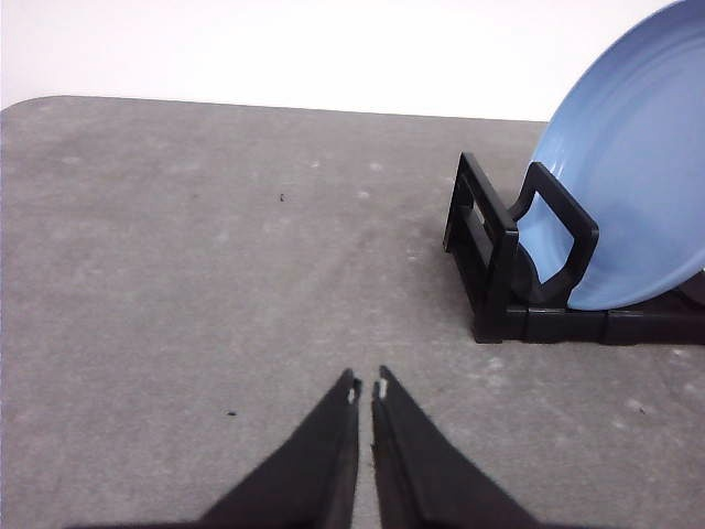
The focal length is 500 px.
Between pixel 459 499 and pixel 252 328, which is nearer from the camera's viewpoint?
pixel 459 499

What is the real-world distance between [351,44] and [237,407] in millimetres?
545

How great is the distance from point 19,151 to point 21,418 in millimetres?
377

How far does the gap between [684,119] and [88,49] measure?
2.237 feet

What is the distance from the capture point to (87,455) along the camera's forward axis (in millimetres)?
227

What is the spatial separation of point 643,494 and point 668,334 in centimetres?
12.4

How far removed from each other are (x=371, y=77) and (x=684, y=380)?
53.7 cm

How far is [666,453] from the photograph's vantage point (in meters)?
0.252

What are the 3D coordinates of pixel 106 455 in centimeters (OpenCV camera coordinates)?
(-11.8, 8.7, 22.8)

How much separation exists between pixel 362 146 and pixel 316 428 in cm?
52.9

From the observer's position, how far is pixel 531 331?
0.311m

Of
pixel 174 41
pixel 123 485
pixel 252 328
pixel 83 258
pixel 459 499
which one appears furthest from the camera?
pixel 174 41

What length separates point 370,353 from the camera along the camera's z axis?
0.297 metres

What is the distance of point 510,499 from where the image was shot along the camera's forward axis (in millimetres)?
74

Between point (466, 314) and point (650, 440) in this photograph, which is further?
point (466, 314)

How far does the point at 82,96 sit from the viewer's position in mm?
677

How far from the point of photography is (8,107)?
0.622 meters

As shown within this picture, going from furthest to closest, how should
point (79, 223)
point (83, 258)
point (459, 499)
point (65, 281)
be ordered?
1. point (79, 223)
2. point (83, 258)
3. point (65, 281)
4. point (459, 499)

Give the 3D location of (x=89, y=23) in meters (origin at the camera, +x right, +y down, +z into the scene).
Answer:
(-0.352, -0.305, 0.637)

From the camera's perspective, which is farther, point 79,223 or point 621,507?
point 79,223

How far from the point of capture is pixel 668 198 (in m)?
0.296

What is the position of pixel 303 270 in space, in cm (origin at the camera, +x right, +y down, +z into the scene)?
(-4.6, 0.5, 36.4)

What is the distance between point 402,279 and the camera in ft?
1.200
